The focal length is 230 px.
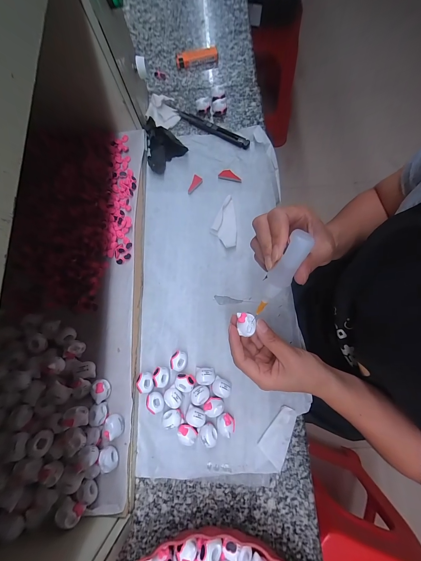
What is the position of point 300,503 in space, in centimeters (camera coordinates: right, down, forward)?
(11.0, 27.4, 26.4)

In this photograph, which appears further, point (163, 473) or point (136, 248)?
point (136, 248)

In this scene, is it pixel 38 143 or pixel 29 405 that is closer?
pixel 29 405

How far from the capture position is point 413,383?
22.1 cm

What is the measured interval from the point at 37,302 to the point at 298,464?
1.350ft

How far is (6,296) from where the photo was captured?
0.332 meters

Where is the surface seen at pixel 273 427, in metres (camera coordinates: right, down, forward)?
(0.081, 0.188, 0.282)

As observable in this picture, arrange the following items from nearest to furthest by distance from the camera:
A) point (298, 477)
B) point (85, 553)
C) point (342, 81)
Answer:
1. point (85, 553)
2. point (298, 477)
3. point (342, 81)

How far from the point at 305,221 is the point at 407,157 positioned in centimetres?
220.2

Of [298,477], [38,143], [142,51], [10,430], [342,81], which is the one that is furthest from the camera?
[342,81]

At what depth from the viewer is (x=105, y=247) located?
1.124ft

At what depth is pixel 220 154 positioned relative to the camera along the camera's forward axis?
1.302 feet

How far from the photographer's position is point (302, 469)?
27.3cm

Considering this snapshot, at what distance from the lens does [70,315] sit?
32.7cm

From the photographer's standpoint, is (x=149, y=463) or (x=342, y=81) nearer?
(x=149, y=463)

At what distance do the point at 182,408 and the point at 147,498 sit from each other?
11.3 centimetres

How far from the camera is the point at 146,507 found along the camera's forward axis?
274 millimetres

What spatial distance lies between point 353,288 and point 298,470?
24.5 centimetres

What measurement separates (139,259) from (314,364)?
26.8 cm

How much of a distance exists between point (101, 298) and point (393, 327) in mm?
371

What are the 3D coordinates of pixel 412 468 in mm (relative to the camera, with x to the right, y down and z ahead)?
(249, 233, 263)

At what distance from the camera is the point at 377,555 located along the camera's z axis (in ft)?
1.458

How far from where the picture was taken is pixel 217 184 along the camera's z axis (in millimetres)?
384
